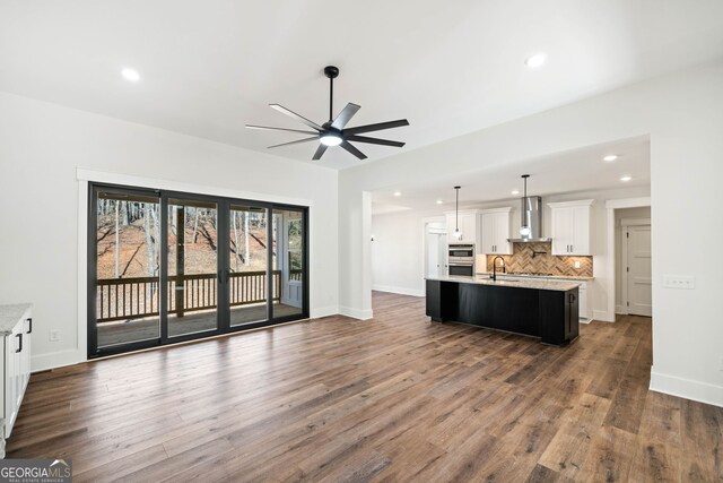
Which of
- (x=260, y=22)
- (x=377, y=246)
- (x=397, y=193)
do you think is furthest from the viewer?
(x=377, y=246)

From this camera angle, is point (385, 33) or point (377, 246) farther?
point (377, 246)

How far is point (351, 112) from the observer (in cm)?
266

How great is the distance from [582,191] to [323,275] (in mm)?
5761

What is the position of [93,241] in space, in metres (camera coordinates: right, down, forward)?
(-3.35, 0.00, 4.04)

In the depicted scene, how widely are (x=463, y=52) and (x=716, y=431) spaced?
3.54m

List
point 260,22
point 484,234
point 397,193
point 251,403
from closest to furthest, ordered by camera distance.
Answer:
point 260,22 → point 251,403 → point 397,193 → point 484,234

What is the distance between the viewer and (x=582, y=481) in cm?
191

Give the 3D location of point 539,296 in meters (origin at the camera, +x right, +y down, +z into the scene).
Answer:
(2.66, 0.83, 4.84)

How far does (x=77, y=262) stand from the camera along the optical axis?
3883 mm

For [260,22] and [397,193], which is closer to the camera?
[260,22]

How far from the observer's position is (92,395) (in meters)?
3.04

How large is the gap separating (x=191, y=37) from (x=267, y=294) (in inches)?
161

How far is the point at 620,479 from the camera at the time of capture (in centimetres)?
194

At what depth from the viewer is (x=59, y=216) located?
3781mm

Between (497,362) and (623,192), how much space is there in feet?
16.5

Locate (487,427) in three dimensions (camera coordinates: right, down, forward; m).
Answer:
(0.97, 1.43, 2.50)

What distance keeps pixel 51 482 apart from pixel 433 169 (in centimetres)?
505

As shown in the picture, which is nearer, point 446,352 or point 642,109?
point 642,109

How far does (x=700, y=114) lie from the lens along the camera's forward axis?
115 inches

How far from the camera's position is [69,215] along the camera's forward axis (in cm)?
384

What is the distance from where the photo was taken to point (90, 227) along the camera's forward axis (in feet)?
13.2

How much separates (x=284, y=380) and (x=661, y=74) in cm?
477
